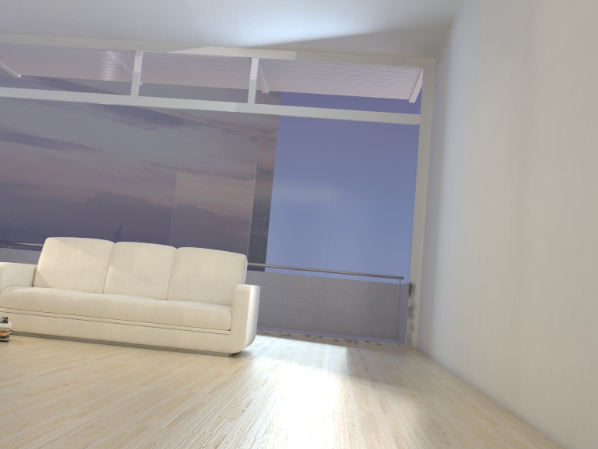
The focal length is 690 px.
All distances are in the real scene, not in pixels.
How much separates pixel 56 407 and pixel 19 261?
7.71 m

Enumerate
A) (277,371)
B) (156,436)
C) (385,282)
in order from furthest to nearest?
1. (385,282)
2. (277,371)
3. (156,436)

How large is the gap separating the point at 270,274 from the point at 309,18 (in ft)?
10.2

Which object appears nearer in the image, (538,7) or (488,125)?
(538,7)

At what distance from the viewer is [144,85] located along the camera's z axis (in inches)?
580

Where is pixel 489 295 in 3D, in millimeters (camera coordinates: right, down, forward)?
(1270, 470, 4704)

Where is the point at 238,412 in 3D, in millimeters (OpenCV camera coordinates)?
(-270, 840, 3117)

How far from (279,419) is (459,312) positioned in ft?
10.0

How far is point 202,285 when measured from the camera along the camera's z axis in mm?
5997

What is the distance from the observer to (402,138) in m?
8.68

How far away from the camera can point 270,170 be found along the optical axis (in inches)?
343

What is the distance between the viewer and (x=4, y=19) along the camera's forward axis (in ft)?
27.8

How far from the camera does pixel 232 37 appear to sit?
8479mm

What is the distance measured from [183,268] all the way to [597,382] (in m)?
3.97

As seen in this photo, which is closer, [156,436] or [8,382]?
[156,436]

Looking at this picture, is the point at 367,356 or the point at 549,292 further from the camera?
the point at 367,356

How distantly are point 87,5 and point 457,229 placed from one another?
4.89 metres

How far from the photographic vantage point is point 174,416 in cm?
288

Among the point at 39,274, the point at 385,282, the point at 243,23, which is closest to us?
the point at 39,274

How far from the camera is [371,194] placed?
28.3ft

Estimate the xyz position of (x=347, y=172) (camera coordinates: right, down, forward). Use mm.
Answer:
(602, -650, 8674)

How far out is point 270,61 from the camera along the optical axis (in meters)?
9.03

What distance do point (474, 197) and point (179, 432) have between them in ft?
11.7
